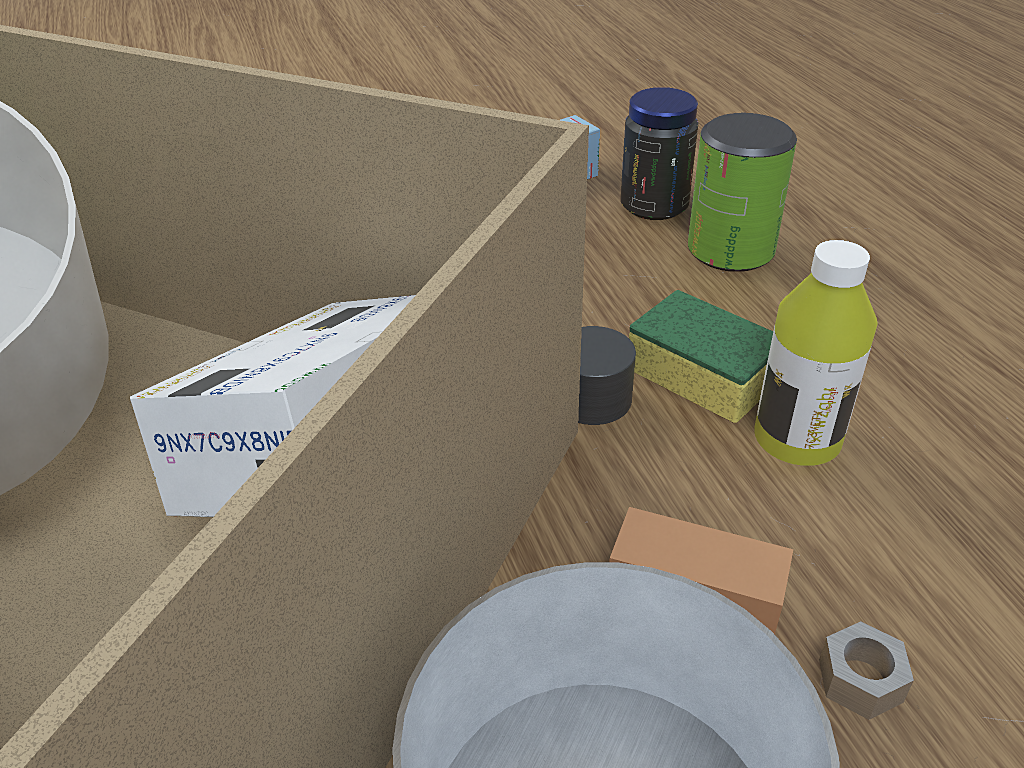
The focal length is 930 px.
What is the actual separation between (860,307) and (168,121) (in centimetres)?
44.6

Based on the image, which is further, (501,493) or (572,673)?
(501,493)

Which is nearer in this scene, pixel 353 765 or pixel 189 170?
pixel 353 765

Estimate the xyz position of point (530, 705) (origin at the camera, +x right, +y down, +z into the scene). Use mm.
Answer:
(9, 162, 472)

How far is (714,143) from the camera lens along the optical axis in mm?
721

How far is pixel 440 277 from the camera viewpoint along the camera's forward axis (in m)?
0.382

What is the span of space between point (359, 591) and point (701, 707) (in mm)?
191

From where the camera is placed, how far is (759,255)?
76.7 cm

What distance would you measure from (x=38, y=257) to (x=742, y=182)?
0.495m

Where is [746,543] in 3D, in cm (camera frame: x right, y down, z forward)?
(12.6, 8.6, 50.2)

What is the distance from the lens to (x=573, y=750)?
17.83 inches

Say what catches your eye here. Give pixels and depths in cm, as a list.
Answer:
- bottle (817,358): 54.9 cm
- nut (873,654): 48.5 cm

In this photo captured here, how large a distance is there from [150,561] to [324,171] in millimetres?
256

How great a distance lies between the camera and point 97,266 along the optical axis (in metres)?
0.730

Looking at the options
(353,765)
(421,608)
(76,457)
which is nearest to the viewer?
(353,765)

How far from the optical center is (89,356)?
49.0 centimetres

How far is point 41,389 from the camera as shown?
0.449m

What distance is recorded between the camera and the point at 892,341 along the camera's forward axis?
702mm
